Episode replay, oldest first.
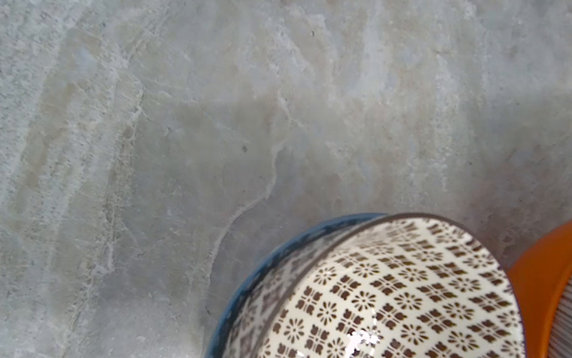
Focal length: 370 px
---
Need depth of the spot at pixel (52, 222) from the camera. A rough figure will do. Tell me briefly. Estimated at 14 cm.
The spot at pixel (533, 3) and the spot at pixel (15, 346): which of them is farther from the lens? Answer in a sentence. My answer is the spot at pixel (533, 3).
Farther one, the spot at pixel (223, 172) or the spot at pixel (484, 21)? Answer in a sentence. That would be the spot at pixel (484, 21).
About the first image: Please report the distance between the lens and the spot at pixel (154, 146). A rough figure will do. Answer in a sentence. It's about 16 cm away.
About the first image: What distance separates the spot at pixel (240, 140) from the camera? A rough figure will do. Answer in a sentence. I'd estimate 17 cm.
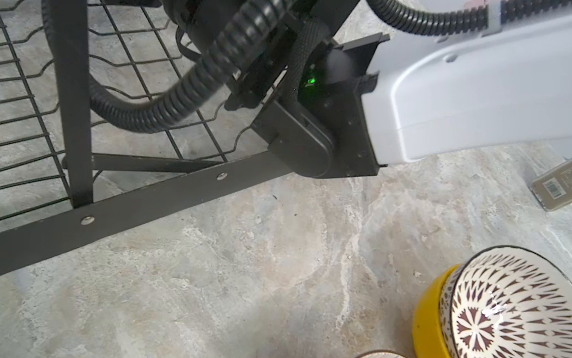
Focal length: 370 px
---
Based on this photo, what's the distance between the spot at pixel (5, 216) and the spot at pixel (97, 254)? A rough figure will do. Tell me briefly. Around 7 cm, point to point.
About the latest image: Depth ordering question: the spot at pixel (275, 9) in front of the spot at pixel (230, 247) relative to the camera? Yes
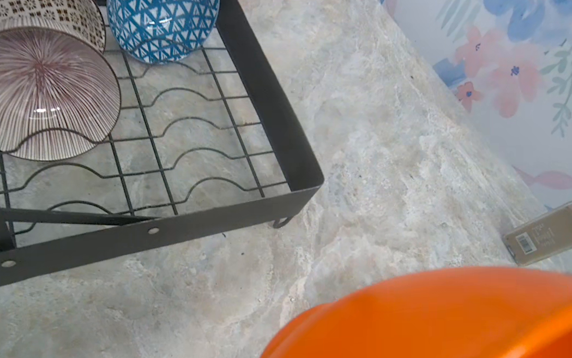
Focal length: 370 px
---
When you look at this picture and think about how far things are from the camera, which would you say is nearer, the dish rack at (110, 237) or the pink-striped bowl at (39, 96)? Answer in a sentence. The dish rack is closer.
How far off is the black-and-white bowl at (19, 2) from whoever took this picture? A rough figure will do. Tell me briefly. Somewhere near 26 cm.
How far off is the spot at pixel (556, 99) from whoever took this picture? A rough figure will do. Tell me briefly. Around 60 cm.
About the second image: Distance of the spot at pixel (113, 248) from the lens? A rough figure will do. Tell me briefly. 26 cm from the camera.
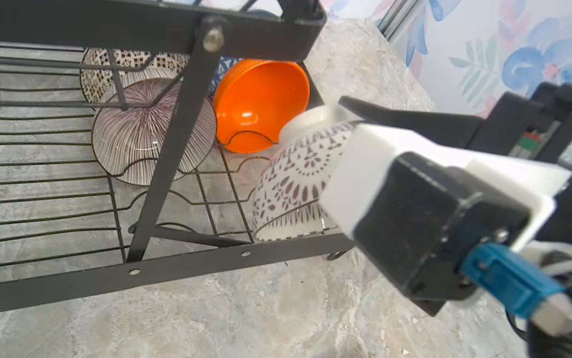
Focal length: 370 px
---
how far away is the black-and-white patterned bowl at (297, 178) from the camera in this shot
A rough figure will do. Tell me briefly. Maybe 20 cm.
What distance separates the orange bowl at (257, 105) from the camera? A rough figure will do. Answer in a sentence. It's about 43 cm away.
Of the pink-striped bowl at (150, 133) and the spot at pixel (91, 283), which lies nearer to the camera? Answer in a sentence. The spot at pixel (91, 283) sits closer.
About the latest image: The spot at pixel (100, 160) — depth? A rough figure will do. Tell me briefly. About 31 cm from the camera.
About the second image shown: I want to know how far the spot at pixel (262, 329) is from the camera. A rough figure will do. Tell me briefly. About 28 cm from the camera.
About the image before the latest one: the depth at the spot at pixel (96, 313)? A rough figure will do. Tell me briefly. Roughly 26 cm from the viewpoint.
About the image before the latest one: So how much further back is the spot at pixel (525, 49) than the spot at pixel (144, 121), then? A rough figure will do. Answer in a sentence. It's 27 cm deeper.
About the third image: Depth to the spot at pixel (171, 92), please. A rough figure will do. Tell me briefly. Maybe 39 cm.
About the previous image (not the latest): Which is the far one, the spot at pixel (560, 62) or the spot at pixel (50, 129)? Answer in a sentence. The spot at pixel (560, 62) is the more distant one.
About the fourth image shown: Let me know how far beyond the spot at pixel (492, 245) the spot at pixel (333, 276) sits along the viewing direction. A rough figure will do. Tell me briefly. 31 cm behind.
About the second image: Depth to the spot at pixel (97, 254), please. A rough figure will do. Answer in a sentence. The spot at pixel (97, 254) sits about 25 cm away.
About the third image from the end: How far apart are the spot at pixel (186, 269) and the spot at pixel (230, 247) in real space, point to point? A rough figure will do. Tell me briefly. Around 4 cm, point to point.
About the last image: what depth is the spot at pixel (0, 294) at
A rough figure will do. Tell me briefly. 21 cm, roughly.
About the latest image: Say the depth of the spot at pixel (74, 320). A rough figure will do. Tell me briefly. Maybe 27 cm.
